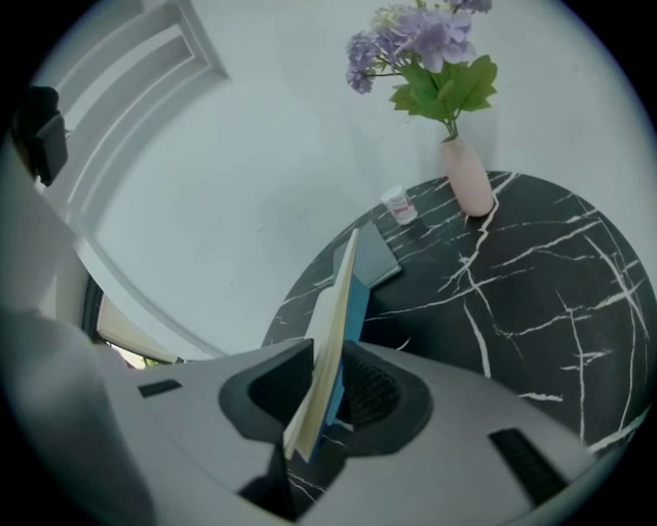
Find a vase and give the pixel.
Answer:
(468, 176)

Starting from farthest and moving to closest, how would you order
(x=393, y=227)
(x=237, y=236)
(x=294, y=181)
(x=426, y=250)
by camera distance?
(x=294, y=181) > (x=237, y=236) > (x=393, y=227) > (x=426, y=250)

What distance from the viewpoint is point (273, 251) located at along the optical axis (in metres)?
0.589

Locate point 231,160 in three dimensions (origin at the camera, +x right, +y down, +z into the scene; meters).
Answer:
(-0.380, -0.393, 0.477)

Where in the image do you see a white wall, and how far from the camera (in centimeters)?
(257, 154), 51.0 centimeters

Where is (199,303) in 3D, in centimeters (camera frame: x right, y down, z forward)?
(-51.4, 16.4, 49.5)

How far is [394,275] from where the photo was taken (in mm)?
261

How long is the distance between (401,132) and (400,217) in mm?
239

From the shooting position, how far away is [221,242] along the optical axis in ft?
1.667

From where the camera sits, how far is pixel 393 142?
35.1 cm

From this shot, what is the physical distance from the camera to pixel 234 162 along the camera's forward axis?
48.3cm

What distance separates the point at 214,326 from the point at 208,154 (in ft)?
2.261

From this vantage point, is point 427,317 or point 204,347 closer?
point 427,317

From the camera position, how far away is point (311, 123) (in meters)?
0.459

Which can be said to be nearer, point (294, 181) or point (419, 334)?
point (419, 334)

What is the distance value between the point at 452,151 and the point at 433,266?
6.62 inches

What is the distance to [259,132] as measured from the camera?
0.494 meters

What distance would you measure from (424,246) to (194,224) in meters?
0.712

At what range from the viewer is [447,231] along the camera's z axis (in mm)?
229
